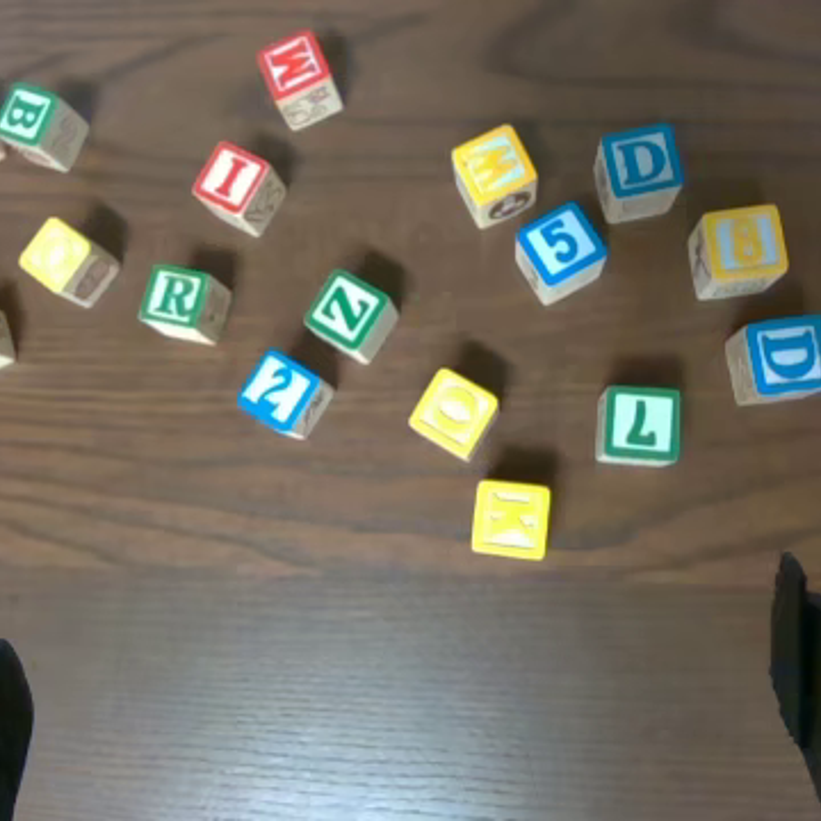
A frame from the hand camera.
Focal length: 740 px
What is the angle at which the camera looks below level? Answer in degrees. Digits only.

79

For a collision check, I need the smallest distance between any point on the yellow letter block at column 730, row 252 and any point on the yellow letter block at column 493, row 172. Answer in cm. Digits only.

7

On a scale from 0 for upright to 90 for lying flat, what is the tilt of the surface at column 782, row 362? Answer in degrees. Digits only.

89

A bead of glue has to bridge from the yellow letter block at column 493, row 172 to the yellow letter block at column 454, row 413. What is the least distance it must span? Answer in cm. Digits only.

7

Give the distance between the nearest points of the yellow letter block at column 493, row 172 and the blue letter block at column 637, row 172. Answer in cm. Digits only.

3

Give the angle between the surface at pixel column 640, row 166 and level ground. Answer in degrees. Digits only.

1

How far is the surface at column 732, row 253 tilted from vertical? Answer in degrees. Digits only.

86

